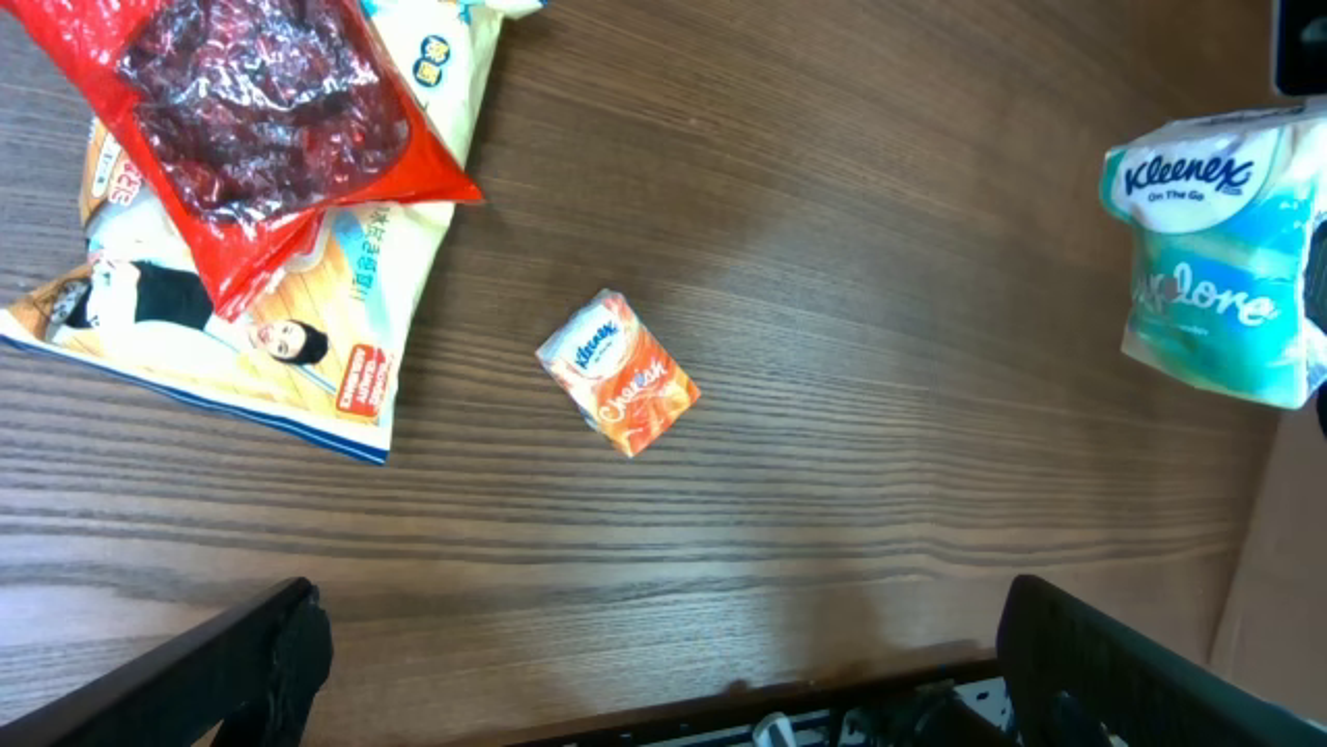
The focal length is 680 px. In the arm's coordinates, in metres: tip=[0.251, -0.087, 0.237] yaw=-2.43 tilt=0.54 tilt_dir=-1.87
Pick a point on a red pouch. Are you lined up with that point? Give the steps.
Red pouch: pixel (245, 94)
Where the gripper would land: (418, 359)
Offset right in the image ~ -0.058 m
Offset up in the image ~ 0.101 m
Image right, in the arm's axes = (cos(yaw), sin(yaw)) = (cos(-2.43), sin(-2.43)) = (-0.757, -0.653)
Image up, in the arm's axes = (-sin(yaw), cos(yaw)) = (0.653, -0.757)
Move = offset right * image right + offset up * image up = -0.058 * (-0.757, -0.653) + 0.101 * (0.653, -0.757) = (0.110, -0.039) m
New position = tip + move = (0.251, -0.087) + (0.110, -0.039) = (0.361, -0.126) m
Length of the move = sqrt(0.110**2 + (-0.039)**2) = 0.117 m
Lined up (within 0.02 m)? 0.117 >= 0.02, so no
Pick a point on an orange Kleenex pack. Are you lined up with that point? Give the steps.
Orange Kleenex pack: pixel (606, 360)
Where the gripper would land: (418, 359)
Offset right in the image ~ 0.084 m
Offset up in the image ~ -0.001 m
Image right, in the arm's axes = (cos(yaw), sin(yaw)) = (cos(-2.43), sin(-2.43)) = (-0.757, -0.653)
Image up, in the arm's axes = (-sin(yaw), cos(yaw)) = (0.653, -0.757)
Move = offset right * image right + offset up * image up = 0.084 * (-0.757, -0.653) + (-0.001) * (0.653, -0.757) = (-0.064, -0.054) m
New position = tip + move = (0.251, -0.087) + (-0.064, -0.054) = (0.187, -0.141) m
Length of the move = sqrt((-0.064)**2 + (-0.054)**2) = 0.084 m
Lined up (within 0.02 m)? 0.084 >= 0.02, so no
